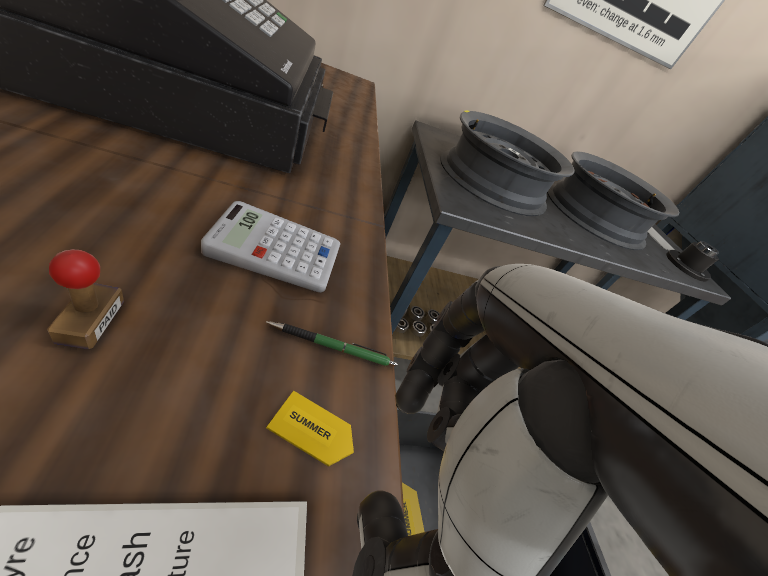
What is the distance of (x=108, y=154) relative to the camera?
472 millimetres

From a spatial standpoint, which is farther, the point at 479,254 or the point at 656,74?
the point at 479,254

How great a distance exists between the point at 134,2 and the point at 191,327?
413 mm

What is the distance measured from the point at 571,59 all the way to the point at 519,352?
1.448 m

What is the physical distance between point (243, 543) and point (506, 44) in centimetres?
141.1

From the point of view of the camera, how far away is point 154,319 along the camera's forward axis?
331 mm

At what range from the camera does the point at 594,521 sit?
1.319 meters

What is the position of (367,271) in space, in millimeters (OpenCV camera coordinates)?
(-22, -22, 483)

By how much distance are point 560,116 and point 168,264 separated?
4.652 feet

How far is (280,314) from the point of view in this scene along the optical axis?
38.4 centimetres

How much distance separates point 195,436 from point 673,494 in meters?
0.297

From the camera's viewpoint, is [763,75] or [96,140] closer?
[96,140]

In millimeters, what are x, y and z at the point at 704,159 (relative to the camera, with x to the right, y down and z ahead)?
(1295, -519, 1458)

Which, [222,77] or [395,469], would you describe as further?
[222,77]

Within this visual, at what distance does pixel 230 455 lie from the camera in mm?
274

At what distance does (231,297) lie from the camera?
0.378 meters

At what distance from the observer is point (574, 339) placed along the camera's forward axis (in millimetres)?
97

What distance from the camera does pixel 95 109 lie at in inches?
19.91

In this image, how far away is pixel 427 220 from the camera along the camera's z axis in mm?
1610

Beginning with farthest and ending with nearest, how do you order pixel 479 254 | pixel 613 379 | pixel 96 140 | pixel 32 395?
pixel 479 254, pixel 96 140, pixel 32 395, pixel 613 379

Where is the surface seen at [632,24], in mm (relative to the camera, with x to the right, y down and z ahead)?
(777, -824, 1128)

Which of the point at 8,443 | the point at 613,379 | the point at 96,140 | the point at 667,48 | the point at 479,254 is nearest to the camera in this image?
the point at 613,379

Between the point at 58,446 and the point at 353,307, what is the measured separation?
0.273 m
